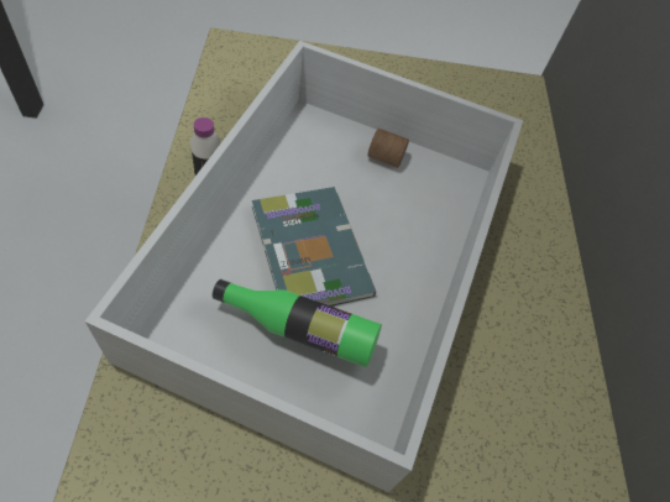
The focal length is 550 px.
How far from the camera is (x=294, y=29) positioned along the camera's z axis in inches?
92.80

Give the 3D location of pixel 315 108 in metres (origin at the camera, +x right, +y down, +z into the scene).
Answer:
(-0.036, -0.267, 1.040)

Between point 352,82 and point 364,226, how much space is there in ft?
0.87

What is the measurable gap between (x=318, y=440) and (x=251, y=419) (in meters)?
0.09

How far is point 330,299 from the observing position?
0.79m

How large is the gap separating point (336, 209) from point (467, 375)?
1.064ft

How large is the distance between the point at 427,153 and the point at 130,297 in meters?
0.58

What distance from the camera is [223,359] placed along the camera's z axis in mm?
740

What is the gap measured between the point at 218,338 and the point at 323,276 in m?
0.18

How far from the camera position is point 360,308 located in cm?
81.0

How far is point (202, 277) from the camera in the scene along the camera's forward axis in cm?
80.7

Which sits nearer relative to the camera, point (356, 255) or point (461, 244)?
point (356, 255)

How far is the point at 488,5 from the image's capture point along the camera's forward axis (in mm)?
2630

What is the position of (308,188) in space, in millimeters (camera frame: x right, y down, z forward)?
(-45, -104, 928)

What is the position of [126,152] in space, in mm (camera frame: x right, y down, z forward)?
(-707, -333, 1865)

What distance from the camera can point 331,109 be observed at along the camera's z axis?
3.386ft

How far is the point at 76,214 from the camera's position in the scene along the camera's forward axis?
1.70 metres

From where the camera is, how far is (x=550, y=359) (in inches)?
31.66

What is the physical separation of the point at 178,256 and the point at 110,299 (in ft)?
0.51
